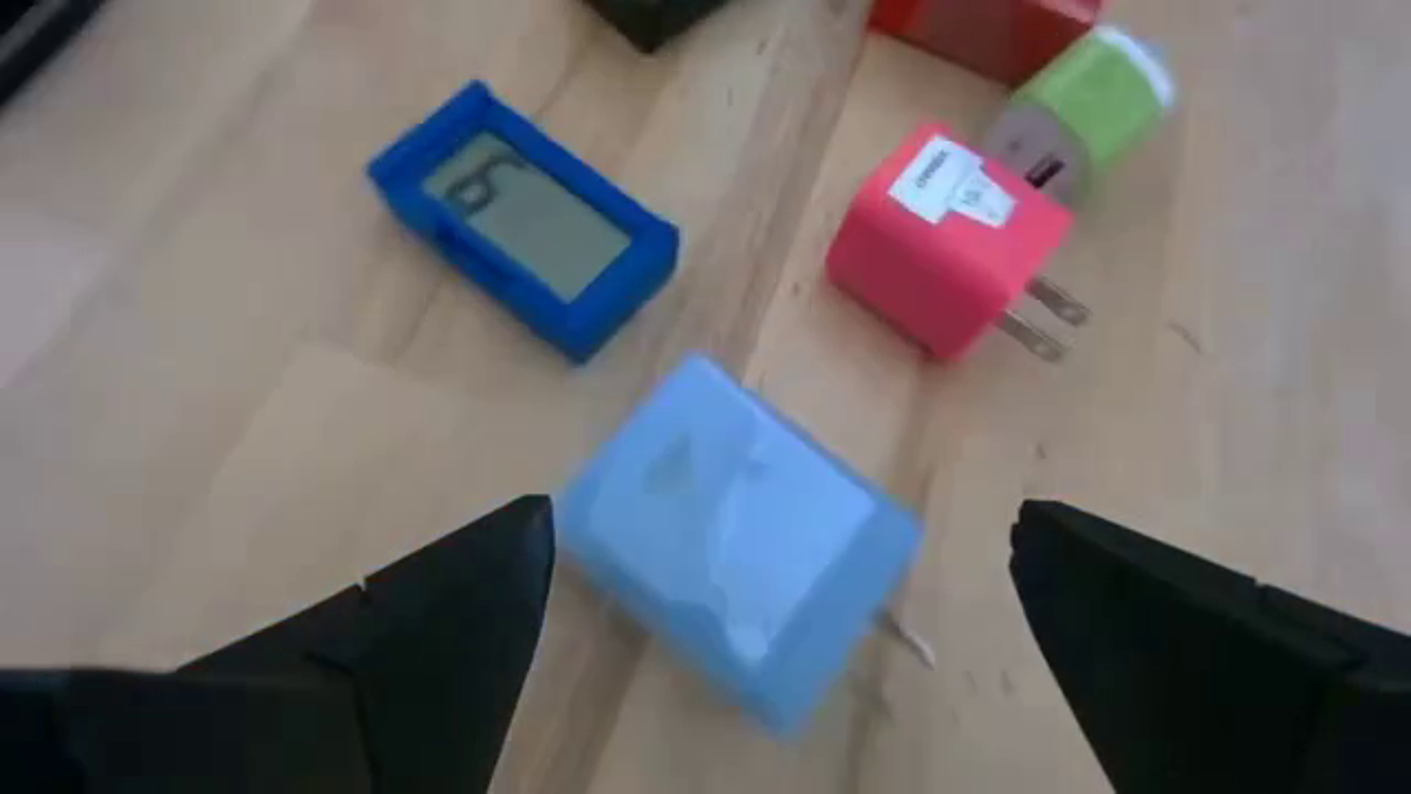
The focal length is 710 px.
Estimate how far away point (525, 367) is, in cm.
15.5
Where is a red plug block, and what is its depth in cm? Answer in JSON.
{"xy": [953, 232], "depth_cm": 14.2}
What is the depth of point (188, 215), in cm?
15.9
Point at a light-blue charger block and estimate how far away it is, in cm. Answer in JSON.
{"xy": [810, 559], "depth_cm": 11.9}
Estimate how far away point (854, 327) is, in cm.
16.8
